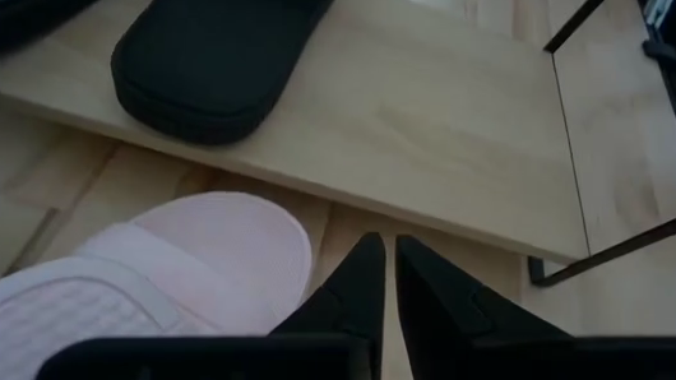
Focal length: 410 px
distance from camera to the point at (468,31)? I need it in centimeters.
32.9 centimeters.
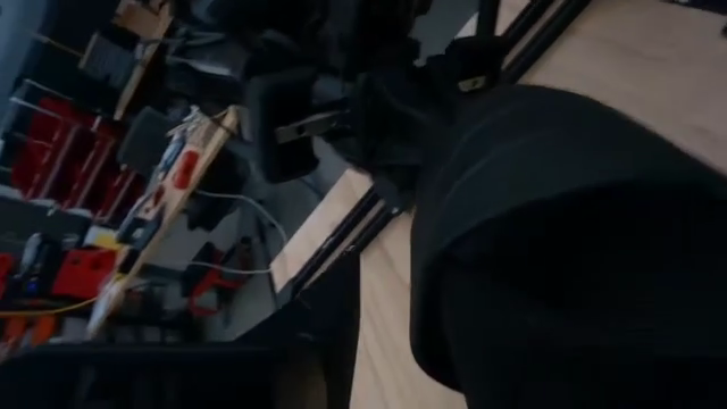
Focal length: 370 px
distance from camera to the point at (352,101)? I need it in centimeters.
21.7 centimeters.
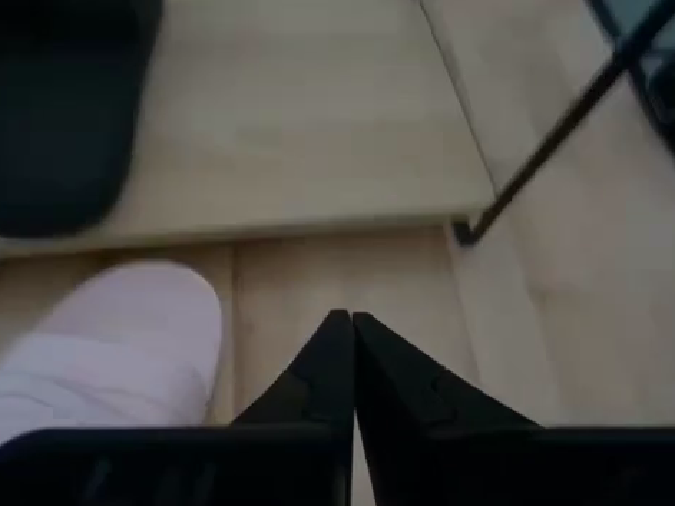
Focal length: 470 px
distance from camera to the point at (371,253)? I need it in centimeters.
30.3 centimeters.
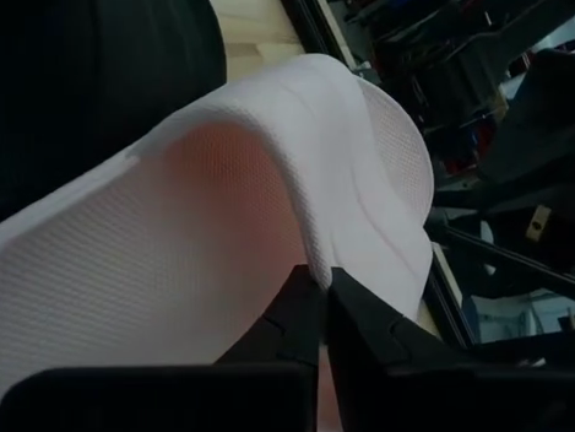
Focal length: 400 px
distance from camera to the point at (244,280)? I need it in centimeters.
15.2 centimeters.
